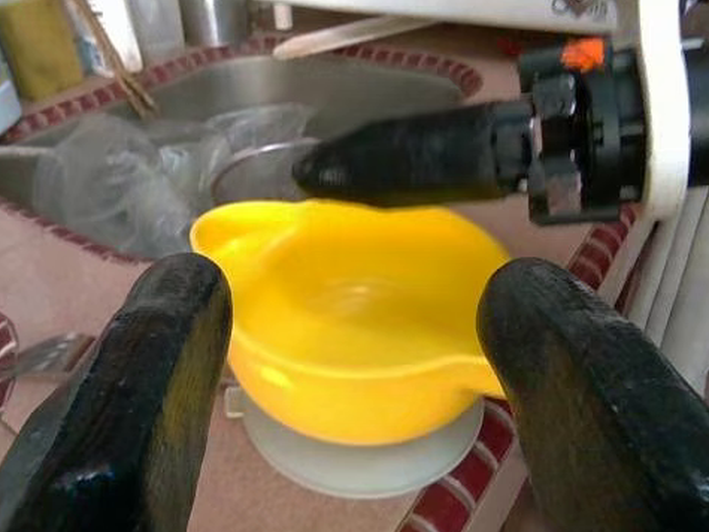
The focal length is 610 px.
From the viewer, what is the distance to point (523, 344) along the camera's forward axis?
0.304 feet

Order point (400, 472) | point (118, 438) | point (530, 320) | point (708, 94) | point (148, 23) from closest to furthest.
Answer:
point (118, 438), point (530, 320), point (708, 94), point (400, 472), point (148, 23)

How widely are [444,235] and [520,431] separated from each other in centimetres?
15.7

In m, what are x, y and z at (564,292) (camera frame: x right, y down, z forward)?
(0.031, 0.004, 0.092)

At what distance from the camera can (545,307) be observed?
8.9 cm

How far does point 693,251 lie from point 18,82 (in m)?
0.682

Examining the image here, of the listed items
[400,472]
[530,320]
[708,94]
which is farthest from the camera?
[400,472]

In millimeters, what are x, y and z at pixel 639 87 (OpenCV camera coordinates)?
(84, -53, 182)

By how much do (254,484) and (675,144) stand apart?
174 mm

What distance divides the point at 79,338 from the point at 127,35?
429 millimetres

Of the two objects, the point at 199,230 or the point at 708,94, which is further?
the point at 199,230

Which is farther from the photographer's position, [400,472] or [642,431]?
[400,472]

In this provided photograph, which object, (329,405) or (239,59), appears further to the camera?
(239,59)

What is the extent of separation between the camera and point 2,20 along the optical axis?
20.52 inches

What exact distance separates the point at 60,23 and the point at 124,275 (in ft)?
1.256

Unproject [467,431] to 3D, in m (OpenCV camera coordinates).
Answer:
(0.042, 0.062, 0.232)

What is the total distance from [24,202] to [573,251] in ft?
1.382

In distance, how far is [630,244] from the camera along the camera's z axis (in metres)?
0.357

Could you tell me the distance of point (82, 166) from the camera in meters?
0.516

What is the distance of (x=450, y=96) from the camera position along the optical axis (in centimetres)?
59.8

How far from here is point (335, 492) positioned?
0.696 ft

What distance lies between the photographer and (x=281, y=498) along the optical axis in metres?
0.211

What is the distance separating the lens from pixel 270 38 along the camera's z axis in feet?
2.328
